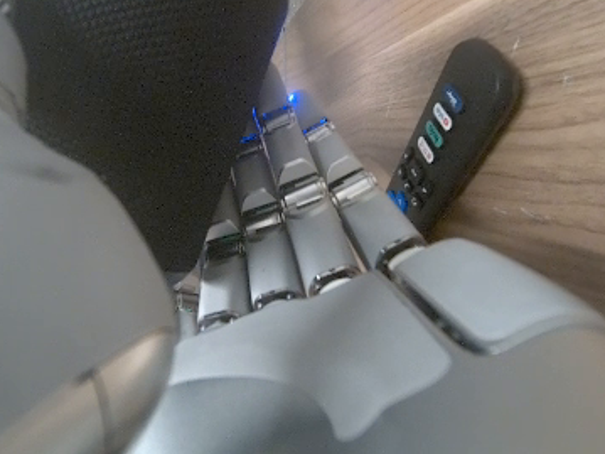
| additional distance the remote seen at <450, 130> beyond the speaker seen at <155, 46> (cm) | 10.8 |
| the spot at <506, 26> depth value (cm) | 17.8 |
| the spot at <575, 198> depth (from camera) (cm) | 15.3 |
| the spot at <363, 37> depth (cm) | 31.9 |
